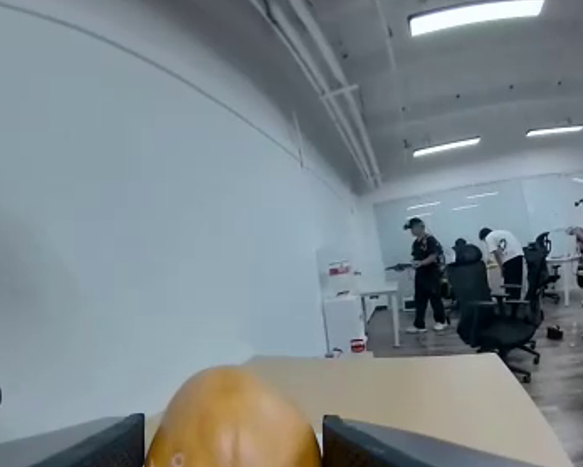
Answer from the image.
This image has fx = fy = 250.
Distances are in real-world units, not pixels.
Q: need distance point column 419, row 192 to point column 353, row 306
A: 3.56 m
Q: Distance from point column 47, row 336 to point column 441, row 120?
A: 5.53 m
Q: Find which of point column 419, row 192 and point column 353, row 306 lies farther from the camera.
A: Point column 419, row 192
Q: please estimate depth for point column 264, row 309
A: 1.26 m
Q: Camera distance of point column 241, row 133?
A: 1.46 m
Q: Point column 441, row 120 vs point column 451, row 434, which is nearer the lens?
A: Point column 451, row 434
